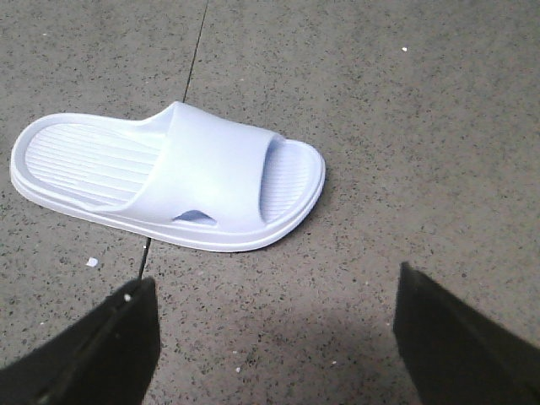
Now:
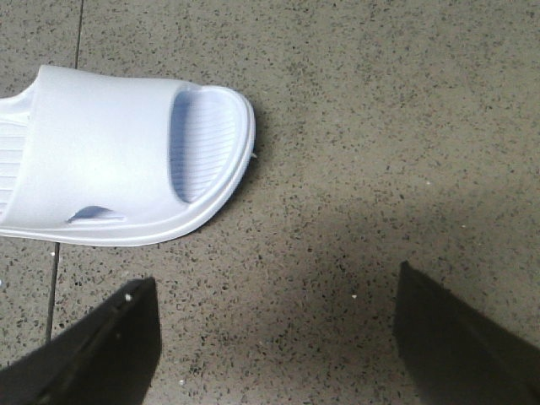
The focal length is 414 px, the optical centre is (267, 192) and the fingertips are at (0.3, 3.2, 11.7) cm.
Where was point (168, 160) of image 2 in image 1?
[259, 186]
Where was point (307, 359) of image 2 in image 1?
[345, 368]
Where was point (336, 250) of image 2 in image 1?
[375, 284]
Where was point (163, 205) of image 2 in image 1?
[248, 220]
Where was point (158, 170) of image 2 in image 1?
[251, 192]
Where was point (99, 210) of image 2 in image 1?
[198, 215]
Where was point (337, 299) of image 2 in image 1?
[374, 324]
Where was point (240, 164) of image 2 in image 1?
[311, 201]
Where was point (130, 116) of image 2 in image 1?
[236, 150]
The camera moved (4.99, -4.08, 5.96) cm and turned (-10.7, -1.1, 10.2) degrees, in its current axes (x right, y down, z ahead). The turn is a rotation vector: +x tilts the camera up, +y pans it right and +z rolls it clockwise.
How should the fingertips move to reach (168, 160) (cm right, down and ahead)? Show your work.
Match in image 1: (259, 186)
Lens distortion: small
Without the rotation = (259, 186) rotated by (10.7, 1.1, -10.2) degrees = (259, 109)
Disparity in x = 259 - 168 = 91 px
Pixels from centre = 259 - 267 = -8 px
Depth = (focal length × move right - pixels from centre × move ahead) / disparity = (414 × 4.99 - (-8) × 5.96) / 91 = (2065.86 - (-47.68)) / 91 = 2113.54 / 91 = 23.2 cm
Right of the camera = (x - centre x) × depth / focal length = (168 - 267) × 23.2 / 414 = -5.5 cm
Down from the camera = (y - centre y) × depth / focal length = (160 - 192) × 23.2 / 414 = -1.8 cm
Offset = (right, down, depth) - fingertips = (-5.5, -1.8, 23.2) - (0.3, 3.2, 11.7) = (-5.8, -5.0, 11.5) cm
Between the fingers? no
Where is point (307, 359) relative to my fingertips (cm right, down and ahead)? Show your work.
Match in image 1: (345, 368)
Lens distortion: small
Without the rotation = (345, 368) rotated by (10.7, 1.1, -10.2) degrees = (371, 267)
Disparity in y = 267 - 359 = -92 px
Pixels from centre = 267 - 192 = 75 px
Depth = (focal length × move down - pixels from centre × move ahead) / disparity = (414 × (-4.08) - 75 × 5.96) / (-92) = (-1689.12 - 447) / (-92) = -2136.12 / (-92) = 23.2 cm
Right of the camera = (x - centre x) × depth / focal length = (307 - 267) × 23.2 / 414 = 2.2 cm
Down from the camera = (y - centre y) × depth / focal length = (359 - 192) × 23.2 / 414 = 9.4 cm
Offset = (right, down, depth) - fingertips = (2.2, 9.4, 23.2) - (0.3, 3.2, 11.7) = (1.9, 6.2, 11.5) cm
Between the fingers? no
